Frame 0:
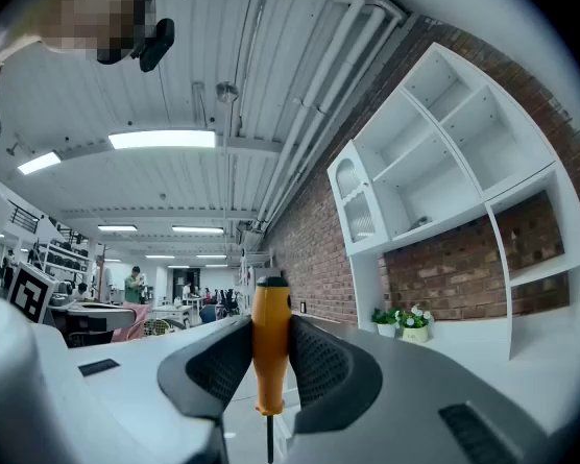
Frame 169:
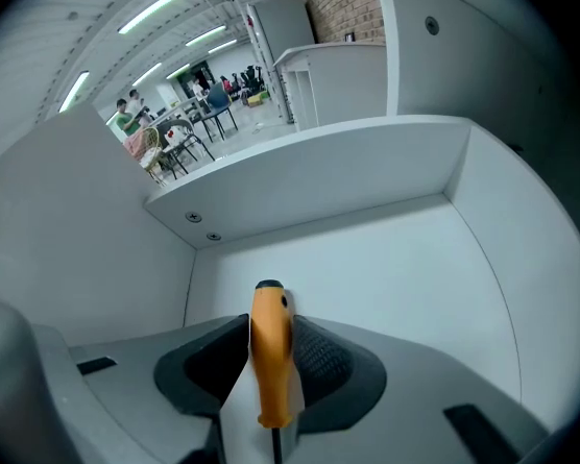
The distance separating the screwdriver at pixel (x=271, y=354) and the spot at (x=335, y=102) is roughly 0.75 m.
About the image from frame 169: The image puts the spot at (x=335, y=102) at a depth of 0.52 m.
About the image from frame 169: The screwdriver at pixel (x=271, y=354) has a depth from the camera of 0.09 m.
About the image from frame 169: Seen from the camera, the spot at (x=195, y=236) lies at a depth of 0.14 m.
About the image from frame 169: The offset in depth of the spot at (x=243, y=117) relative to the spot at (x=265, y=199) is 2.49 m.
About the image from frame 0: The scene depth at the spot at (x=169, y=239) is 3.72 m.
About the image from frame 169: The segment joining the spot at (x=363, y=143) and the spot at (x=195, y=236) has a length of 0.17 m.
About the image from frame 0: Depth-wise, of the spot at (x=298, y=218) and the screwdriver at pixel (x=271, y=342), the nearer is the screwdriver at pixel (x=271, y=342).
